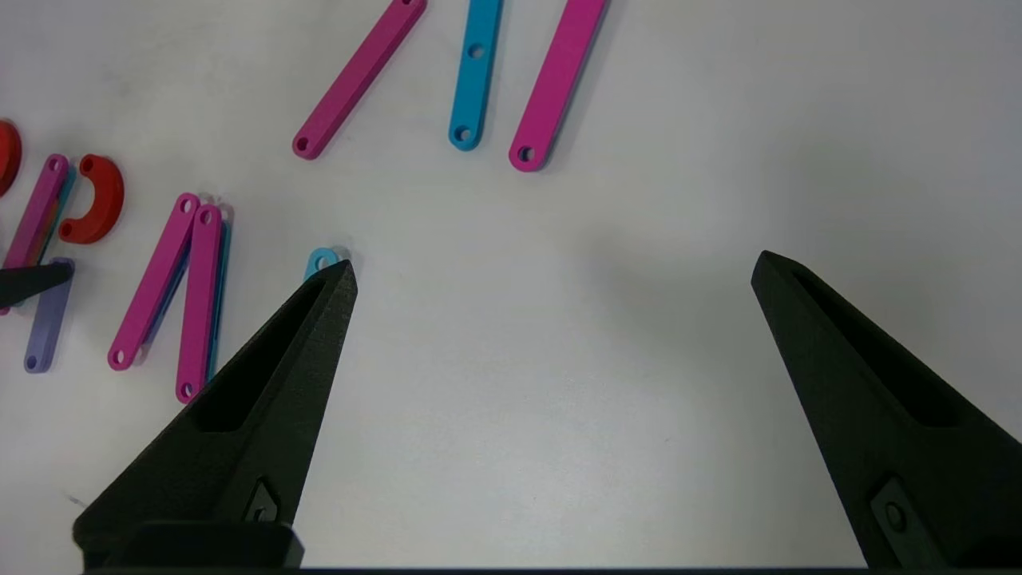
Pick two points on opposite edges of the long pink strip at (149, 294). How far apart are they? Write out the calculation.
Physical size: about 13.1 cm
Endpoints: (115, 370), (194, 195)
Apparent size = sqrt((194 - 115)^2 + (370 - 195)^2) = 192 px
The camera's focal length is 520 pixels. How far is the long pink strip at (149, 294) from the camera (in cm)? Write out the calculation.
Distance from the camera = focal length * physical size / apparent size = 520 * 13.1 / 192 = 35.5 cm
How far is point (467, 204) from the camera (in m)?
0.30
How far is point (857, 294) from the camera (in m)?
0.24
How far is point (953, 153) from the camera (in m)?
0.24
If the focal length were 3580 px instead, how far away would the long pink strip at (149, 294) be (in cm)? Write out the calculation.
Distance from the camera = focal length * physical size / apparent size = 3580 * 13.1 / 192 = 244.3 cm
